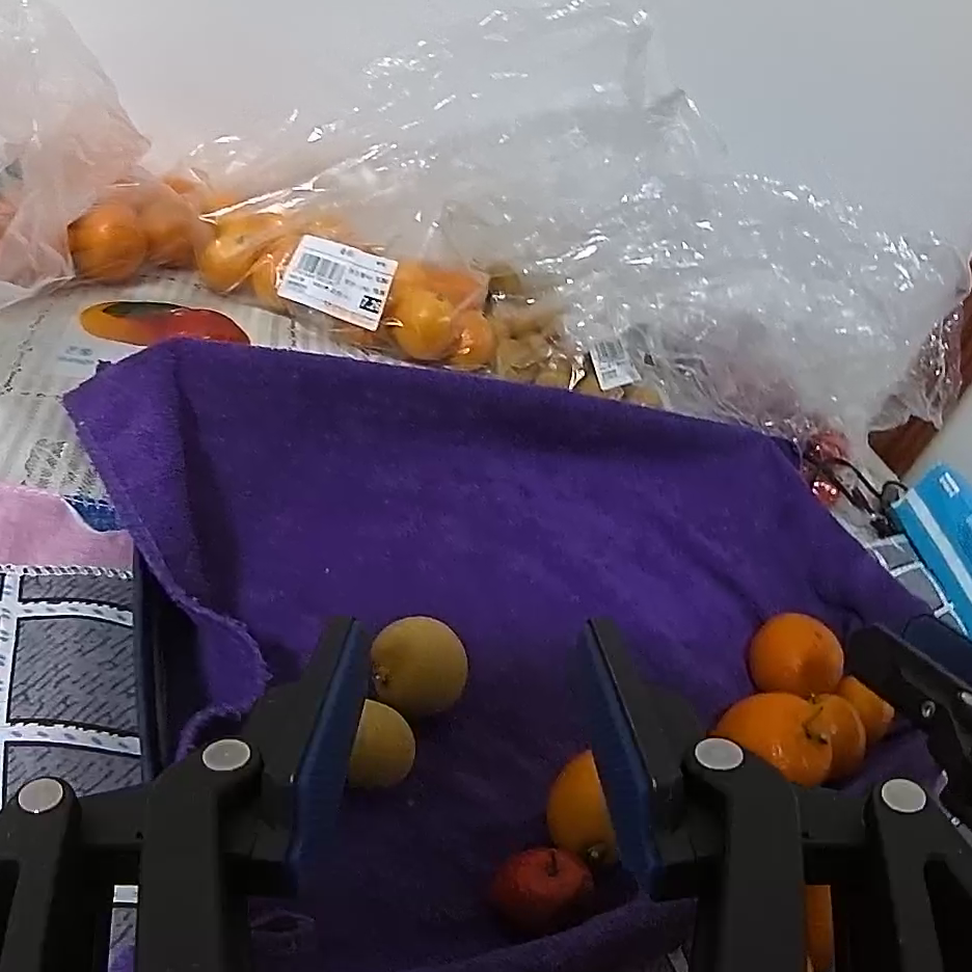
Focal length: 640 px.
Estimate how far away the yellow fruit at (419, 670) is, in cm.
17.3
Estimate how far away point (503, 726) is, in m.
0.179
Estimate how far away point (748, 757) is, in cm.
7.3
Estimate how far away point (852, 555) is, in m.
0.291
